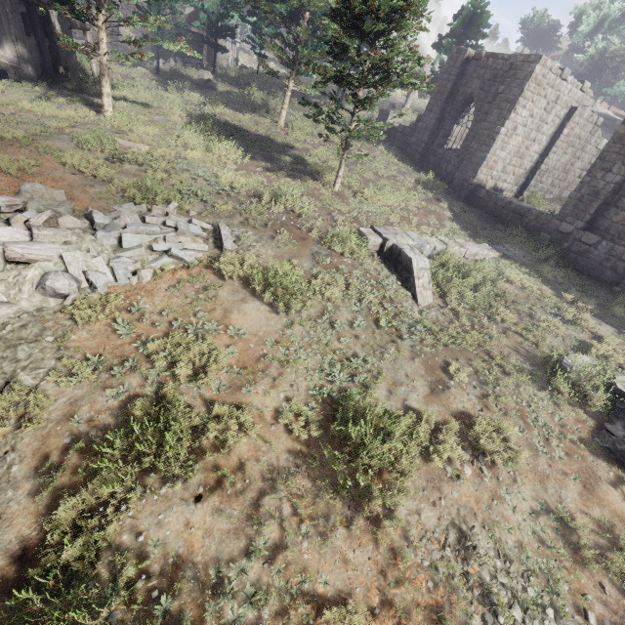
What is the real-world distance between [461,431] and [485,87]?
63.7 feet

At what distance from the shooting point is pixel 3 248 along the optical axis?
6.06 m

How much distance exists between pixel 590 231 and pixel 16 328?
1987 centimetres

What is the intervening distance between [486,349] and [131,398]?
28.2ft

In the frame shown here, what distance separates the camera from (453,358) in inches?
322

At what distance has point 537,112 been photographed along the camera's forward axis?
16969 millimetres

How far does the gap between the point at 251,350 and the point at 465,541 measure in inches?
196

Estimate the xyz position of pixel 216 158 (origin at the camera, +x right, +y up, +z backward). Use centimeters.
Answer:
(-409, 653, -1327)

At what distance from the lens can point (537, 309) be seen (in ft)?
34.7

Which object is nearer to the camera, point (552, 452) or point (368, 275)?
point (552, 452)

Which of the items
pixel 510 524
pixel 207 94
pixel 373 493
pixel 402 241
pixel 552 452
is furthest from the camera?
pixel 207 94

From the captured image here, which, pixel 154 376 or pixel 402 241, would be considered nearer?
pixel 154 376

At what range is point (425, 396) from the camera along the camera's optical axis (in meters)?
7.05

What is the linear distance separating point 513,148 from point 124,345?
21.7 metres

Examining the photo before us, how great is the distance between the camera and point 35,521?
3895 millimetres

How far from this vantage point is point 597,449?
6809 millimetres

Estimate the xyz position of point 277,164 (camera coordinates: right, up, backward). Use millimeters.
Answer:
(-1646, 7024, -14836)

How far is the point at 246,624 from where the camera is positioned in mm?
3822

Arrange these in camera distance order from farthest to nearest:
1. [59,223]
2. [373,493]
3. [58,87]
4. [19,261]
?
1. [58,87]
2. [59,223]
3. [19,261]
4. [373,493]

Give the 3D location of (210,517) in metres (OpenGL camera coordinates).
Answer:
(-1.45, -2.91, -4.44)

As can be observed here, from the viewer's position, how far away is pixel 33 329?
575 cm

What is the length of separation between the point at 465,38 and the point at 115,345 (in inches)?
1516

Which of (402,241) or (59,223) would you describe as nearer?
(59,223)
